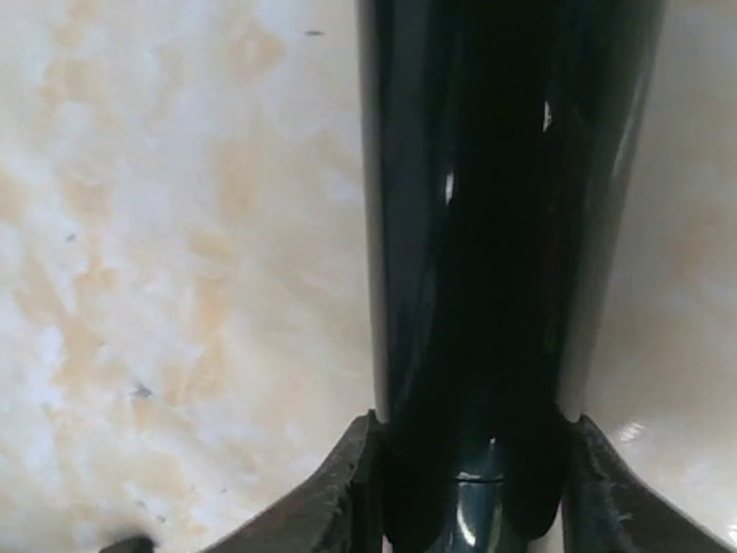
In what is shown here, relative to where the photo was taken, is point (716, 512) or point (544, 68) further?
point (716, 512)

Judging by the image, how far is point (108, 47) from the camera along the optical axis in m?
0.147

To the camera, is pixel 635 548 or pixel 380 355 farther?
pixel 380 355

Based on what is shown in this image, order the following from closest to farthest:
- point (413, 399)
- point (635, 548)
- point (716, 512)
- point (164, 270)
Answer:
1. point (635, 548)
2. point (413, 399)
3. point (716, 512)
4. point (164, 270)

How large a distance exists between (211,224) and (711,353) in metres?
0.103

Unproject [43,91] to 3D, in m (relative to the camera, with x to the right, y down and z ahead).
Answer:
(-0.063, -0.036, 0.160)

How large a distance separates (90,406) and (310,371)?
0.255 ft

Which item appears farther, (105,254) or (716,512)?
(105,254)

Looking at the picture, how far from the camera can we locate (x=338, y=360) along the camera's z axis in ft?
0.530

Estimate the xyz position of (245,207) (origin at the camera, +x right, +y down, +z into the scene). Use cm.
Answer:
(-2.4, -1.3, 15.1)

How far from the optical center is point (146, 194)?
0.530 ft

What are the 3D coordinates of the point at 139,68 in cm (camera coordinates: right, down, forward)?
(-4.1, -3.8, 14.6)

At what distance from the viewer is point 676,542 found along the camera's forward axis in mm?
75

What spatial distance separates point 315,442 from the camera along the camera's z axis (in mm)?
179

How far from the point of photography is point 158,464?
212mm

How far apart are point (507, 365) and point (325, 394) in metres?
0.076

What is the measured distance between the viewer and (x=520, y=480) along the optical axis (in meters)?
0.112

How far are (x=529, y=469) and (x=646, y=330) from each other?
1.38 inches

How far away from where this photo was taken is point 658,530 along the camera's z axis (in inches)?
3.14

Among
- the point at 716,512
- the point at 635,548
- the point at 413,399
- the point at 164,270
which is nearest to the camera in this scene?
the point at 635,548

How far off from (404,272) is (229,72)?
0.061m

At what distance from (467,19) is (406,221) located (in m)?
0.027

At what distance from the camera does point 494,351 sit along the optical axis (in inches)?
3.88
